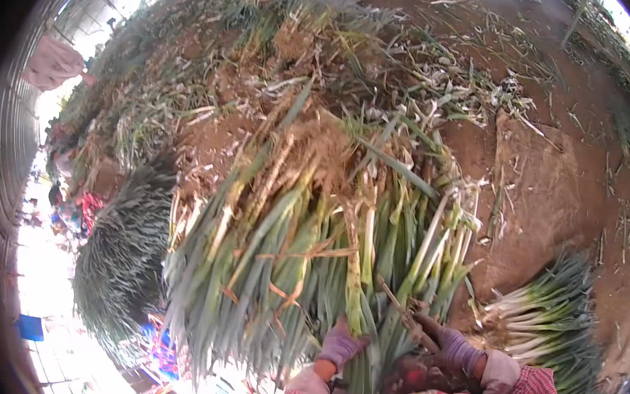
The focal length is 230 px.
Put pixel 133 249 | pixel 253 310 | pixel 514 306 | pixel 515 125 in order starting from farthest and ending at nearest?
pixel 133 249 → pixel 515 125 → pixel 514 306 → pixel 253 310

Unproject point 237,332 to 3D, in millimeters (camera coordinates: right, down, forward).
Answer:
(-248, 414, 594)

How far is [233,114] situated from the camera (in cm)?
178.4

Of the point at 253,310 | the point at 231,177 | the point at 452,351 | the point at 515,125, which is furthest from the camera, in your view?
the point at 515,125

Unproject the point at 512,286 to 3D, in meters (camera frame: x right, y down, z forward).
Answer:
(1.147, 0.518, 0.892)

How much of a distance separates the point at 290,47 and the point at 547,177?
2258 millimetres

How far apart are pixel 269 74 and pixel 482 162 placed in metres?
1.760

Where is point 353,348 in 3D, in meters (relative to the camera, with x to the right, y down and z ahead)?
(0.071, 0.295, 0.375)

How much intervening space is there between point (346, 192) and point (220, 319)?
569 mm

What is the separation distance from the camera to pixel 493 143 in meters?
1.177

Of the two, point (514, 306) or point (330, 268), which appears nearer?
point (330, 268)

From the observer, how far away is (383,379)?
44.8cm

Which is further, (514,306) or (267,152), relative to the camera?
(514,306)

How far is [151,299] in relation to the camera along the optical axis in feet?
5.343

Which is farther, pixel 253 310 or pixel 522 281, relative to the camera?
pixel 522 281

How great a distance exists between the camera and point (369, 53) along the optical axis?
167.0 centimetres

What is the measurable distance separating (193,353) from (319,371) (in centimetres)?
61.2

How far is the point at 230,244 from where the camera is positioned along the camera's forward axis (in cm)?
62.7

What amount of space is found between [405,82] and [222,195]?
4.880 ft

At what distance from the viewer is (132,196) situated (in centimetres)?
153.6

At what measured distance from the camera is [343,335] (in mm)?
399

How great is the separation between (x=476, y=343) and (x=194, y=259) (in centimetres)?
147.6

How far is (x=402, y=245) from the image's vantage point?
2.280ft
